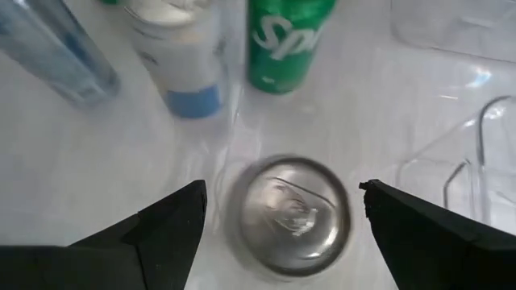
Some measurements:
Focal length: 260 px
Q1. What's the approach distance from the fingertips to the green aluminium can? Reply in plain English.
A1. The remaining forward travel before the fingers are even with the green aluminium can is 9.7 centimetres.

Q2. vertical offset, wrist-cam image, gripper line to the green aluminium can
Reply in plain English.
A2. In the gripper's frame, the green aluminium can sits relative to its pointing line, up or down, at 7.1 centimetres up.

